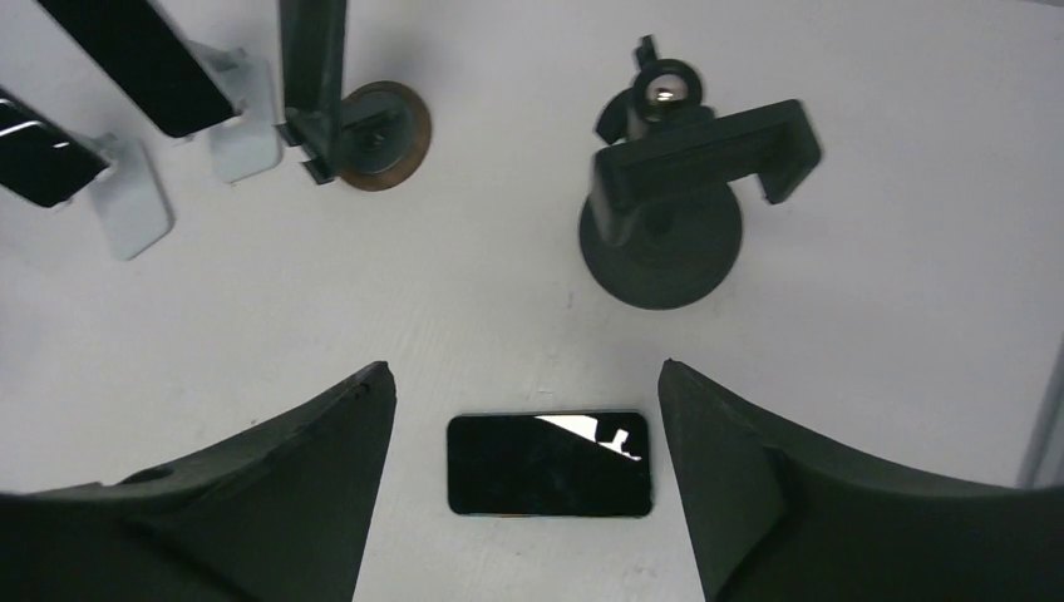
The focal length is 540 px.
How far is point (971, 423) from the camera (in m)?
0.339
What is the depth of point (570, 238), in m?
0.412
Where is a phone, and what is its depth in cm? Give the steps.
Pixel: (537, 464)
Edge pixels: (448, 464), (649, 464)
Size in pixels = 649 - 448 = 201 px
Actual size ≈ 14.6 cm
Depth = focal length × actual size / size in pixels = 540 × 14.6 / 201 = 39.2 cm
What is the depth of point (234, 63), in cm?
49.8
